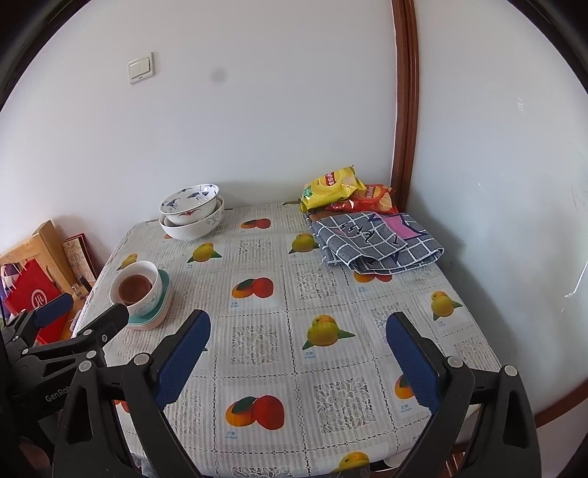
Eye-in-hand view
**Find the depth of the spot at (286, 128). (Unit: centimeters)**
60.8cm

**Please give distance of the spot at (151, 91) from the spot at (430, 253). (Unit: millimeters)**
880mm

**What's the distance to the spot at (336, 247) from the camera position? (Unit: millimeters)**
447mm

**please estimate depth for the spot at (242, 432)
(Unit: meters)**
0.228m

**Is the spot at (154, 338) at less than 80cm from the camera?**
yes

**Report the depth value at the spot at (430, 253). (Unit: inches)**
17.0in

